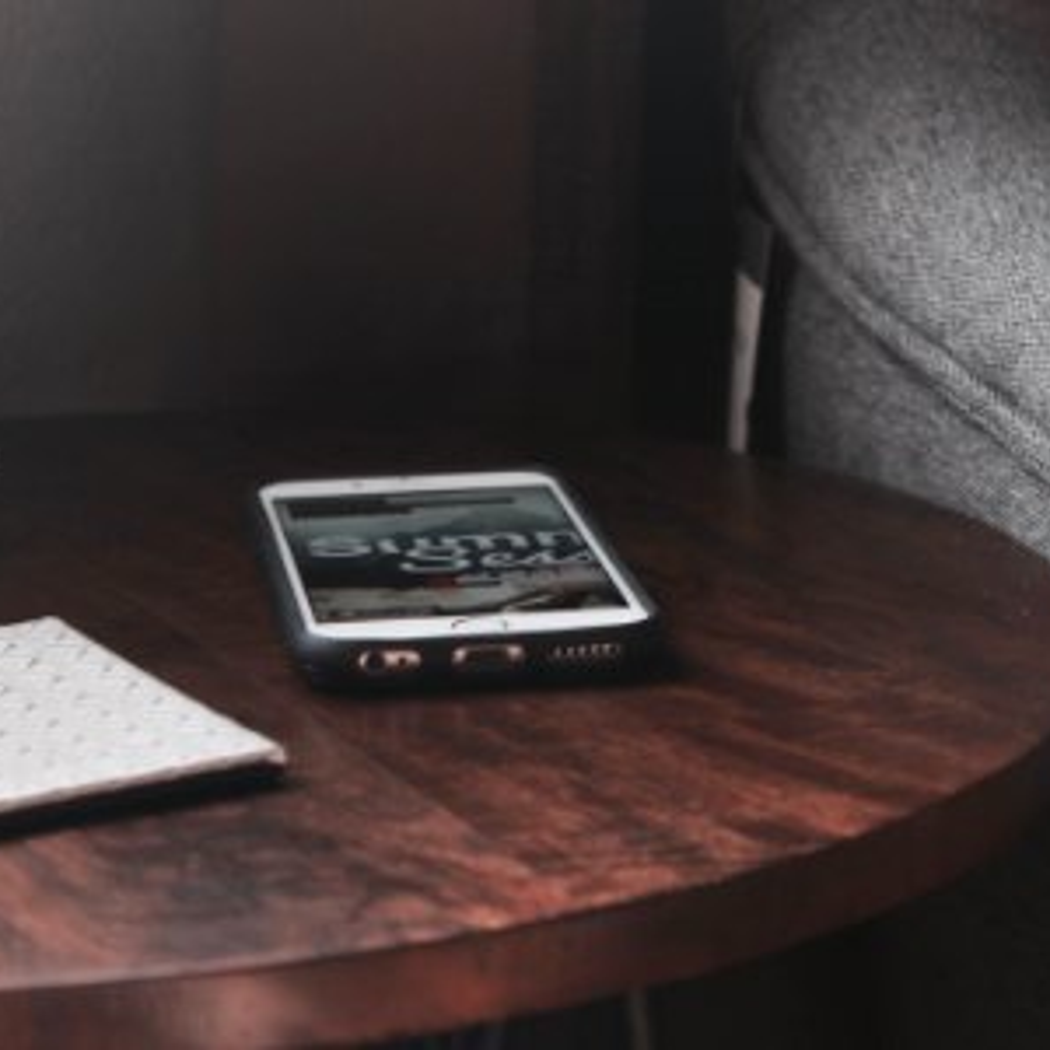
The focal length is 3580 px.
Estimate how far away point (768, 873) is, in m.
0.602
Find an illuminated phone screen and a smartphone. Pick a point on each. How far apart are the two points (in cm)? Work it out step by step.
Illuminated phone screen: at (442, 554), depth: about 73.5 cm
Smartphone: at (449, 579), depth: about 71.9 cm
Difference in the image plane: about 0.5 cm
Depth difference = 73.5 - 71.9 = 1.6 cm
Straight-line distance = sqrt(difference in the image plane^2 + depth difference^2) = sqrt(0.5^2 + 1.6^2) = 1.7 cm
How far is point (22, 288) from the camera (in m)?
0.955
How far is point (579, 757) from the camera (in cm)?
64.9
